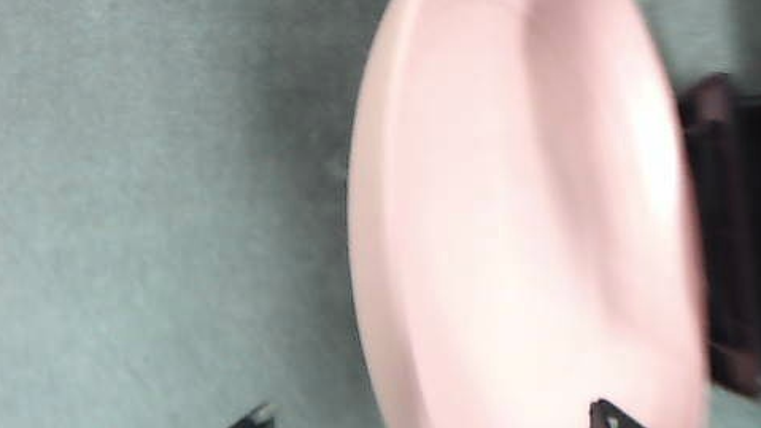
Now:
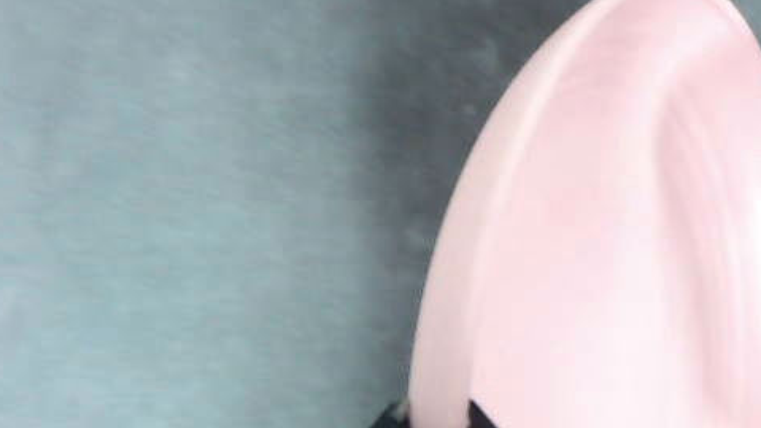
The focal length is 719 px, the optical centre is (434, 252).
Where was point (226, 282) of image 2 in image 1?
[148, 217]
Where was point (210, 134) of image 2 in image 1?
[128, 72]
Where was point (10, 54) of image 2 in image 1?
out of view
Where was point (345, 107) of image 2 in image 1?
[263, 45]
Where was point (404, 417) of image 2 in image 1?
on the gripper
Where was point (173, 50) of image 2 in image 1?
out of view
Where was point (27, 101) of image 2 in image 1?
out of view
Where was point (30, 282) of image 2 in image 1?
out of view
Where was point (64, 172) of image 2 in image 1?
out of view
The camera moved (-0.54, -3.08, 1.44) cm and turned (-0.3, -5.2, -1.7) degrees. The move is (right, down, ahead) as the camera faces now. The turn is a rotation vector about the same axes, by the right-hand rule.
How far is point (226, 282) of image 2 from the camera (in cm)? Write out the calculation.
In image 1: (148, 217)
Lens distortion: small
Without the rotation = (148, 217) rotated by (0.3, 5.2, 1.7) degrees = (222, 207)
Shift in y = 207 - 282 = -75 px
Pixels from centre = 207 - 252 = -45 px
Depth = (focal length * move down - pixels from centre * move ahead) / shift = (719 * (-3.08) - (-45) * 1.44) / (-75) = (-2214.52 - (-64.8)) / (-75) = -2149.72 / (-75) = 28.7 cm
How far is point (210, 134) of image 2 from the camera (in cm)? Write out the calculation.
In image 1: (128, 72)
Lens distortion: small
Without the rotation = (128, 72) rotated by (0.3, 5.2, 1.7) degrees = (207, 66)
Shift in y = 66 - 134 = -68 px
Pixels from centre = 66 - 252 = -186 px
Depth = (focal length * move down - pixels from centre * move ahead) / shift = (719 * (-3.08) - (-186) * 1.44) / (-68) = (-2214.52 - (-267.84)) / (-68) = -1946.68 / (-68) = 28.6 cm
